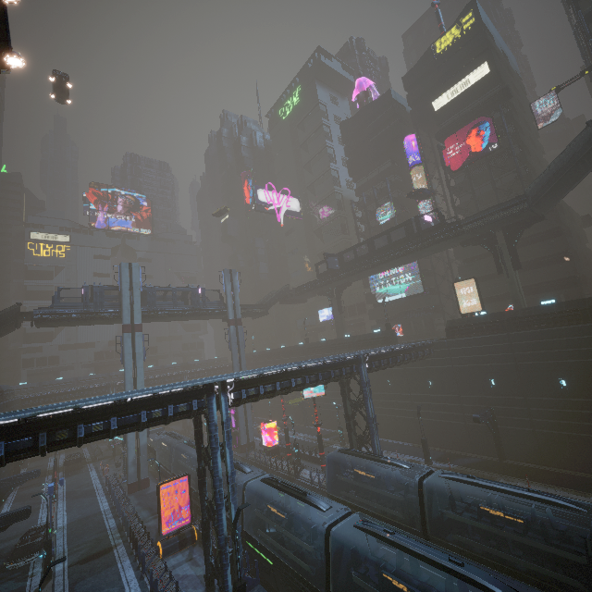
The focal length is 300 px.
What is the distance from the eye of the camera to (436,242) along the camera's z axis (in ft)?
115

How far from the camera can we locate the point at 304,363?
71.4ft

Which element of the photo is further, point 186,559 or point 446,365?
point 446,365

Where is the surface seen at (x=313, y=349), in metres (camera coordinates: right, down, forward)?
(2.99, 9.29, 51.69)

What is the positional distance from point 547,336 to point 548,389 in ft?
15.8

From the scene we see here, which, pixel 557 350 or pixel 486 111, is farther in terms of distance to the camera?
pixel 486 111

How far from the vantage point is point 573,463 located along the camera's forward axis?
2511 centimetres

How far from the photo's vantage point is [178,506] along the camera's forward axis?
28.7 m

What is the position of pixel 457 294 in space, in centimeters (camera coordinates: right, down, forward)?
(1856, -16, 3403)

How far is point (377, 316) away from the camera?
53.2 m

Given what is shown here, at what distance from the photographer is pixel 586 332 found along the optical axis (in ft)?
79.7

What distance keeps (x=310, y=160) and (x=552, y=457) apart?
71.5m

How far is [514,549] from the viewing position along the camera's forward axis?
49.5 feet

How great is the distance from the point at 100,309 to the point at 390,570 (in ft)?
124

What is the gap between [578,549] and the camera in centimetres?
1220

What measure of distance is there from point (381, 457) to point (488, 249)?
26.1 meters

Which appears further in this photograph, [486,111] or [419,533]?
[486,111]

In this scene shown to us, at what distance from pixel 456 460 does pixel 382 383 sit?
1198 cm

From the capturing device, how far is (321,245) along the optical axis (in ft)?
234

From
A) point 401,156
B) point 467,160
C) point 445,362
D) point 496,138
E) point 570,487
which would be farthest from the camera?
point 401,156

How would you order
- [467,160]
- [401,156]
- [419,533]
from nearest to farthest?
1. [419,533]
2. [467,160]
3. [401,156]

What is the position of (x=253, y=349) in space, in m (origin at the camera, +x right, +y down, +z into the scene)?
(-10.26, 12.96, 72.12)

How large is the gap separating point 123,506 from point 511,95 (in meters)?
65.0
